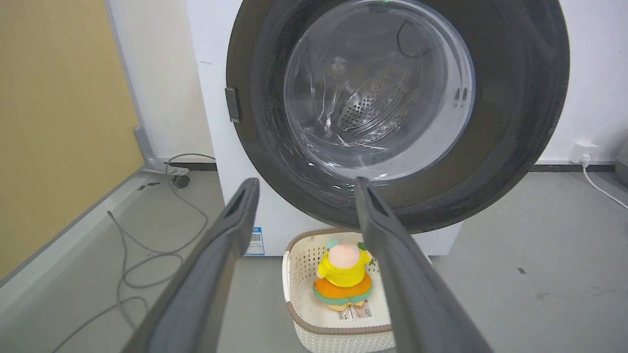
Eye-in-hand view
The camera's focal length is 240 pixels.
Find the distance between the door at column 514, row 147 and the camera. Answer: roughly 341mm
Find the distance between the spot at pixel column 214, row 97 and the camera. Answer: roughly 459mm
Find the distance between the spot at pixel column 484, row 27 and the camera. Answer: roughly 340mm
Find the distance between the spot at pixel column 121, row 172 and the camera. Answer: roughly 946mm
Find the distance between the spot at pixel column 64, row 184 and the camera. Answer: roughly 717mm
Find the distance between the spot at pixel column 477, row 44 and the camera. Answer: roughly 364mm
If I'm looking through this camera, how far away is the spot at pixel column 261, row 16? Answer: roughly 368mm
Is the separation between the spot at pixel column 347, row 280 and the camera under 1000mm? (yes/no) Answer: yes
